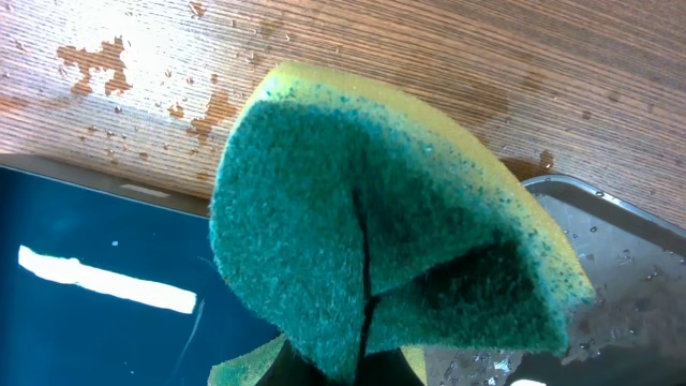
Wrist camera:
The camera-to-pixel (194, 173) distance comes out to 0.198 m.
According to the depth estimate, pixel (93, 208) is 0.196 m from the camera.
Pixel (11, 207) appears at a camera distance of 0.191 m.
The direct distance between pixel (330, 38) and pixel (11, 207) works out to 0.200 m.
